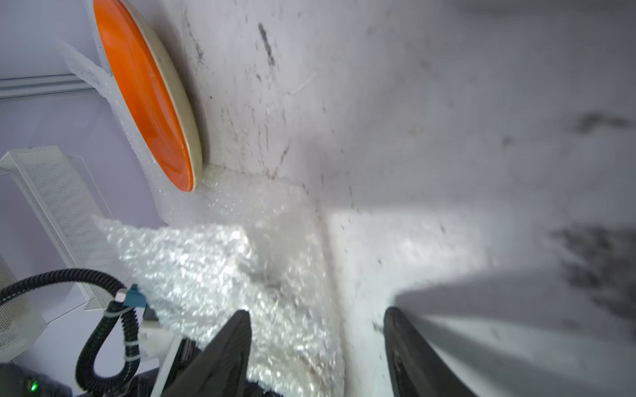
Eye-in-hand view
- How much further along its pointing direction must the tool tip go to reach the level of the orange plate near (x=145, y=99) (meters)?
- Roughly 0.179 meters.
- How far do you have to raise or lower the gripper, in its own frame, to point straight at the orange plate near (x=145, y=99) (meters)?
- Up 0.069 meters.
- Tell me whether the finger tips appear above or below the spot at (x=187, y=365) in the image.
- Above.
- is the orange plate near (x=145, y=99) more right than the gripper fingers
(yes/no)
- no
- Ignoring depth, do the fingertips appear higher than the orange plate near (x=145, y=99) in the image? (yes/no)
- No.
